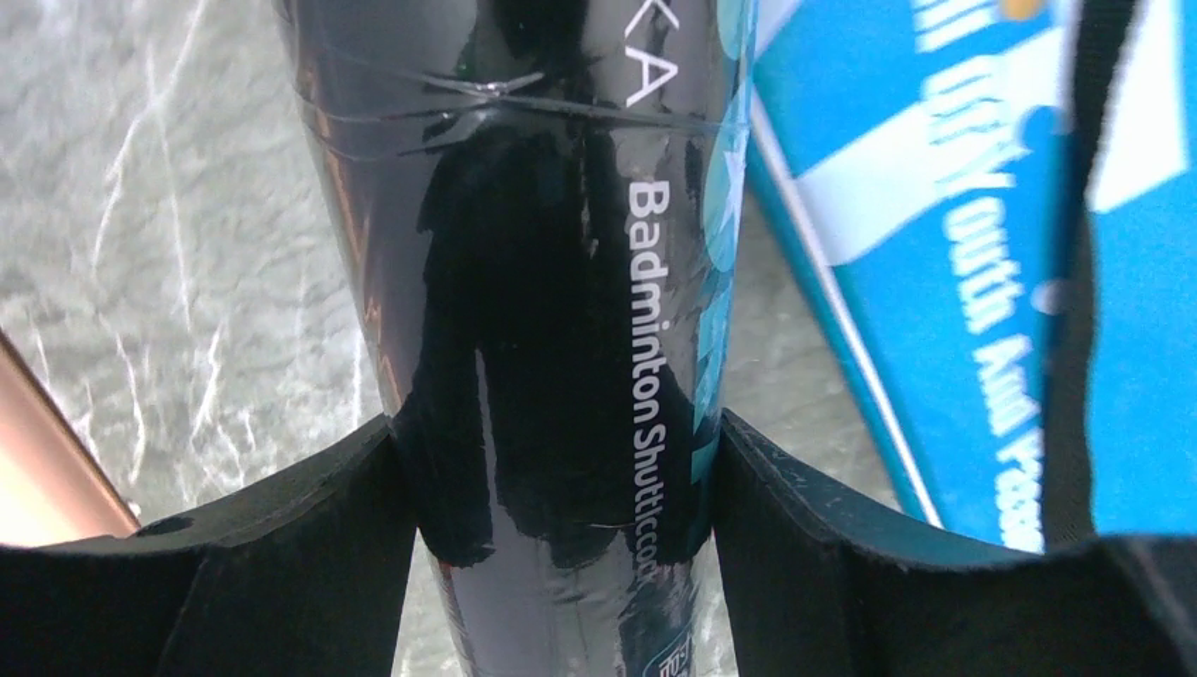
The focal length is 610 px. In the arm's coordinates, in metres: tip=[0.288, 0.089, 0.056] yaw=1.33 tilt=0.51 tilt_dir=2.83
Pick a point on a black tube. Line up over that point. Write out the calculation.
Black tube: at (537, 212)
Where the gripper would land: (572, 413)
Offset right in the picture ≈ -0.003 m
Offset up in the picture ≈ 0.058 m
Picture right, in the arm's axes = (cos(yaw), sin(yaw)) = (cos(1.33), sin(1.33)) = (0.238, 0.971)
Picture up, in the arm's axes = (-sin(yaw), cos(yaw)) = (-0.971, 0.238)
Move = offset right × picture right + offset up × picture up = -0.003 × (0.238, 0.971) + 0.058 × (-0.971, 0.238) = (-0.057, 0.011) m
Target = tip + move = (0.288, 0.089) + (-0.057, 0.011) = (0.231, 0.100) m
Length of the move = √((-0.057)² + 0.011²) = 0.058 m
Lined up before moving (within 0.02 m)? 0.058 ≥ 0.02, so no
